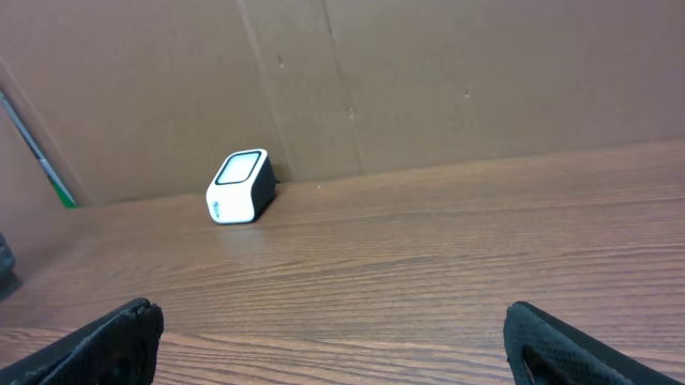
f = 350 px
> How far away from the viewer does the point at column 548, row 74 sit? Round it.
About 0.51 m.
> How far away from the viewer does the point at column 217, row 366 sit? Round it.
About 0.33 m.
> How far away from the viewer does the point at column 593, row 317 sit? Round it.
About 0.28 m.
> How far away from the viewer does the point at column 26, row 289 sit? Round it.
About 0.56 m.
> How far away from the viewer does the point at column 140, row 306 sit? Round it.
About 0.09 m.
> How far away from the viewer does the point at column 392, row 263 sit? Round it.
About 0.40 m.
